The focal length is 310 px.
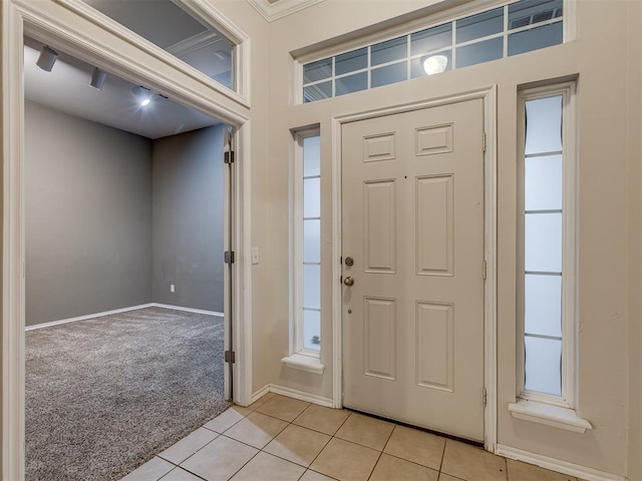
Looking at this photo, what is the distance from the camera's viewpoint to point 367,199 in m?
2.14

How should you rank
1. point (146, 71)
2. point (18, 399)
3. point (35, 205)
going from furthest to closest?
point (35, 205)
point (146, 71)
point (18, 399)

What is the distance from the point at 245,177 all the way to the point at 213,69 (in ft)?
3.20

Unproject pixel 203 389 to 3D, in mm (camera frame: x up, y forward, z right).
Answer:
(-1220, 2527, -965)

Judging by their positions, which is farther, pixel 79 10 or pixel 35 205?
pixel 35 205

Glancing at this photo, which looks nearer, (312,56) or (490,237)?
(490,237)

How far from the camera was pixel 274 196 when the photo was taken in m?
2.48

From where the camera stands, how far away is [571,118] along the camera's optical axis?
1720 mm

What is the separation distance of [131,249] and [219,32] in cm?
439

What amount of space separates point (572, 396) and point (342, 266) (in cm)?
150

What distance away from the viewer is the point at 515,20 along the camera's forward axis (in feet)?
6.07

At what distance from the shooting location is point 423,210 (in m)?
1.97

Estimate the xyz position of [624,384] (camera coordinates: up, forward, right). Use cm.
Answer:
(-72, 154, 152)

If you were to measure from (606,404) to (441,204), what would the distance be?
1315 mm

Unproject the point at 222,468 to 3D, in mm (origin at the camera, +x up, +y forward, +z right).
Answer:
(-1221, 1650, -529)

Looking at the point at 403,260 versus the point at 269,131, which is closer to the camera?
the point at 403,260

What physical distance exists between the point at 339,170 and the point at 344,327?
1.12 m

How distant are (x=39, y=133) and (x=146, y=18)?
11.9ft

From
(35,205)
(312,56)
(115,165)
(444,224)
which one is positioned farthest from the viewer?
(115,165)

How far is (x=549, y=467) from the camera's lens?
5.42 ft

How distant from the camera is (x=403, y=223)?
2025 millimetres

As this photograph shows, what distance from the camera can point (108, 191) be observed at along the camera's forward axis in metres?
5.02

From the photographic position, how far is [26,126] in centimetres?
407
